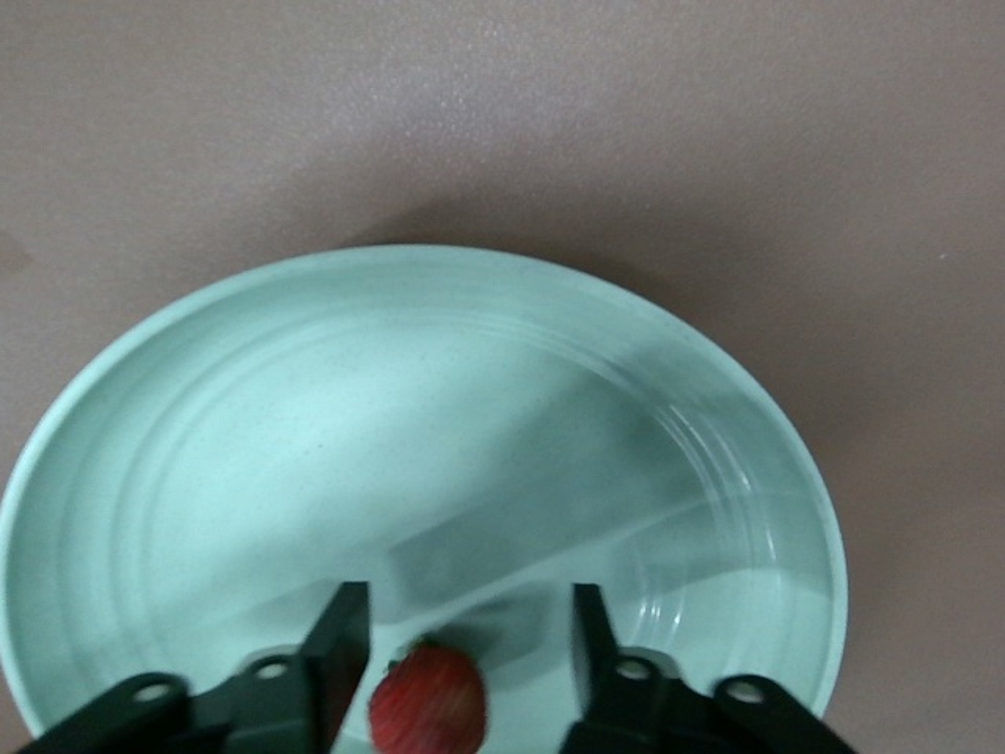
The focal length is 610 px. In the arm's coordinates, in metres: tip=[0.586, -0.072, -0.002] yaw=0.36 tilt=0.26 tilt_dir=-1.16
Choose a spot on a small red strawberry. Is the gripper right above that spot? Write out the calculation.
Small red strawberry: at (427, 701)
Spot straight below the gripper: (469, 613)
Offset right in the image ≈ -0.009 m
Offset up in the image ≈ -0.006 m
Image right, in the arm's axes = (cos(yaw), sin(yaw)) = (cos(0.36), sin(0.36)) = (0.936, 0.352)
Image up, in the arm's axes = (-sin(yaw), cos(yaw)) = (-0.352, 0.936)
Move = offset right * image right + offset up * image up = -0.009 * (0.936, 0.352) + (-0.006) * (-0.352, 0.936) = (-0.006, -0.009) m
Goal = tip + move = (0.586, -0.072) + (-0.006, -0.009) = (0.580, -0.081) m
Length of the move = sqrt((-0.006)^2 + (-0.009)^2) = 0.011 m
Lined up (within 0.02 m)? 0.011 < 0.02, so yes
